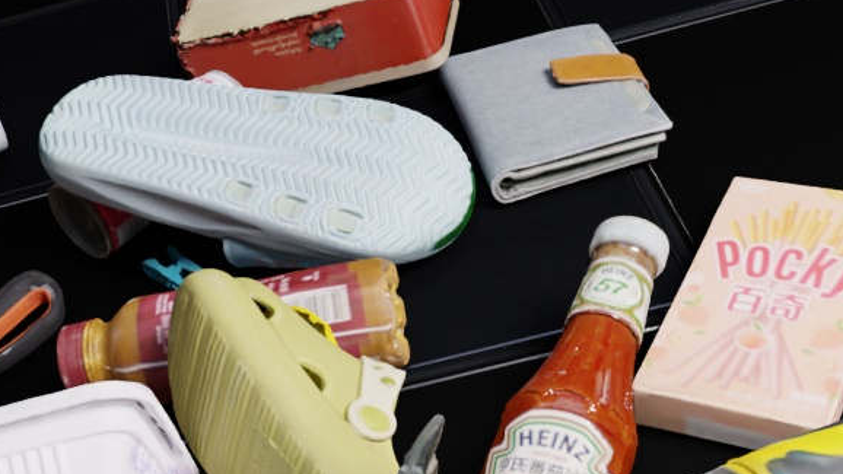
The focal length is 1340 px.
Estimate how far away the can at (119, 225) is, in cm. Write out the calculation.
Edge pixels: (57, 223), (241, 85)
Actual span ≈ 14.0 cm
Span in the image = √((241 - 57)² + (223 - 85)²) = 230 px
Distance = focal length × actual span / span in the image = 1340 × 14.0 / 230 = 81.6 cm
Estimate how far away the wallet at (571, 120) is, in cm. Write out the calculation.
Edge pixels: (466, 134), (644, 80)
Actual span ≈ 10.8 cm
Span in the image = √((644 - 466)² + (134 - 80)²) = 186 px
Distance = focal length × actual span / span in the image = 1340 × 10.8 / 186 = 77.8 cm
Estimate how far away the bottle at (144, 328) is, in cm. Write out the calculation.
Edge pixels: (57, 358), (405, 310)
Actual span ≈ 17.9 cm
Span in the image = √((405 - 57)² + (358 - 310)²) = 351 px
Distance = focal length × actual span / span in the image = 1340 × 17.9 / 351 = 68.3 cm
